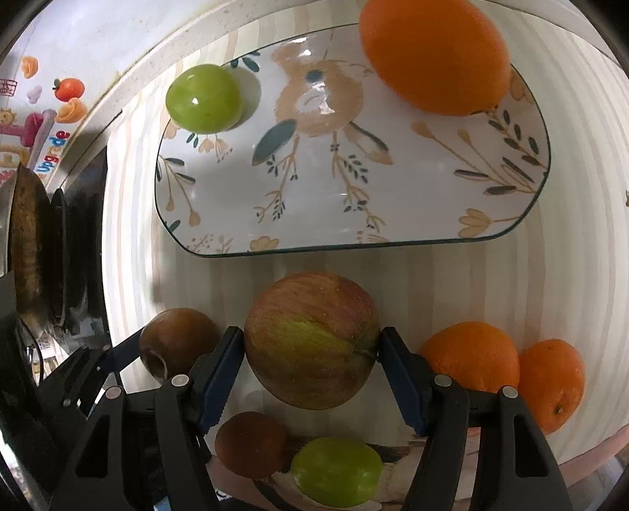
How much distance separates the camera from pixel (x=280, y=238) (cm)? -> approx. 13.4 cm
At which pixel can you see a green apple, and how far away, in cm? Write "null" for anything that's not in the picture. -> (x=204, y=98), 12.3 cm
Which one is farther, camera-wise: the red-green apple or pixel (x=246, y=284)? Write "null" for anything that's not in the picture. -> pixel (x=246, y=284)
Depth reading at the plate at (x=393, y=219) (cm)? Write "null" for anything that's not in the picture. -> approx. 12.0 cm
